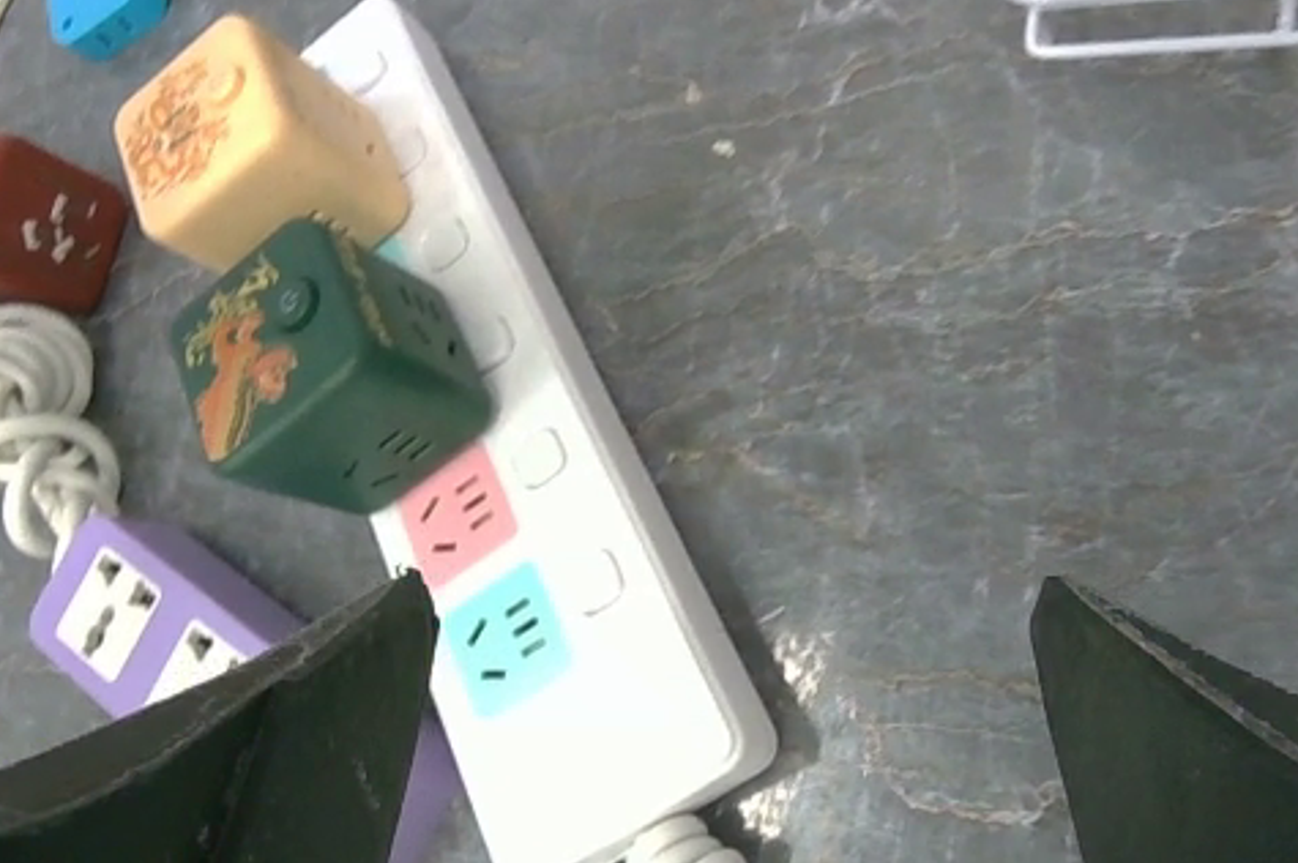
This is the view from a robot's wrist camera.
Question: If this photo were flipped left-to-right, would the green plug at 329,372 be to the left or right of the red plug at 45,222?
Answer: left

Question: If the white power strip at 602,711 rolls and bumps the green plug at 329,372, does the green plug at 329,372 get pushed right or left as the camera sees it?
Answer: left

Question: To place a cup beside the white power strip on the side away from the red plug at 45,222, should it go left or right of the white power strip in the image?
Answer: right

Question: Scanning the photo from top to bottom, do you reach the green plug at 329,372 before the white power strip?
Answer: yes

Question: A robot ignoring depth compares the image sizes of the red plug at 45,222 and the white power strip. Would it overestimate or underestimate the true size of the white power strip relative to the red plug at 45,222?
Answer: overestimate

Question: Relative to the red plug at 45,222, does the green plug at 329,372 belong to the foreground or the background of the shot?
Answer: the foreground

